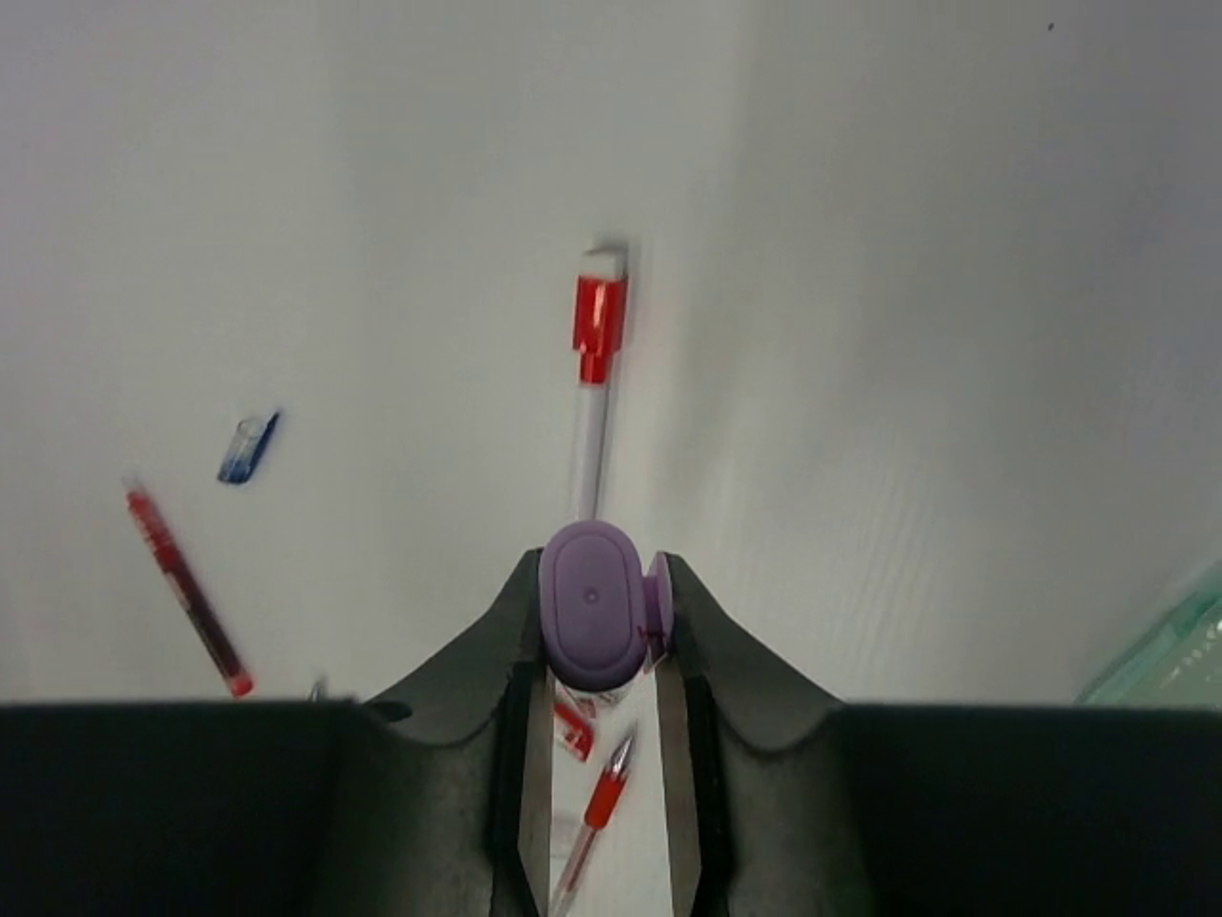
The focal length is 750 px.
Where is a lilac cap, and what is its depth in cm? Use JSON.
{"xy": [592, 583], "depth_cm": 11.1}
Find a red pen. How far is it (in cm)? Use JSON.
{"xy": [142, 507], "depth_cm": 36.1}
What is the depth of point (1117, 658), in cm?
21.5
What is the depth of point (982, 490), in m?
0.21
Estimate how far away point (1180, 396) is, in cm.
18.7
